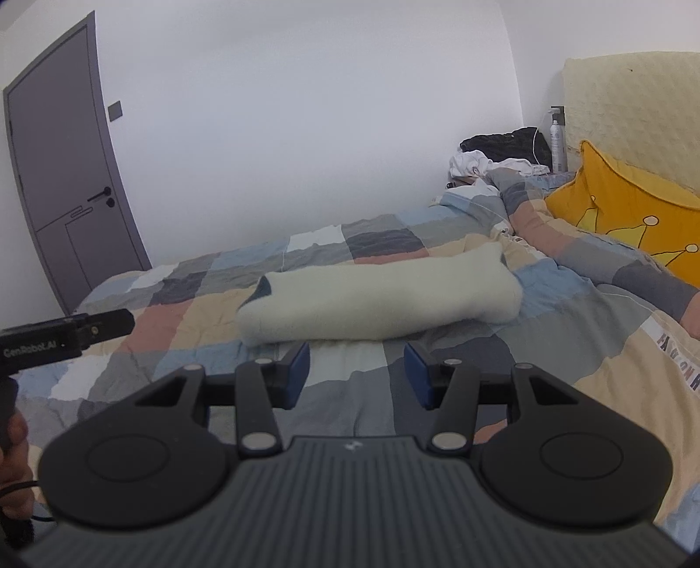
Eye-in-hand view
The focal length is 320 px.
Q1. From where this photo was taken, how far away is point (165, 217)? Tell me briefly.
A1. Depth: 142.2 cm.

Q2. Which of point (299, 180) or point (325, 278) is the shorter distance from the camera? Tell me briefly.
A2. That's point (325, 278).

Q3. depth from camera for point (596, 268)
Tell me briefly.
A3. About 54.3 cm from the camera.

Q4. Find the distance between point (291, 11) and the camera. Tell me briefly.
A4. Approximately 113.6 cm.

Q5. Distance of point (134, 107) from the lens? Tell me briefly.
A5. That's 117.1 cm.

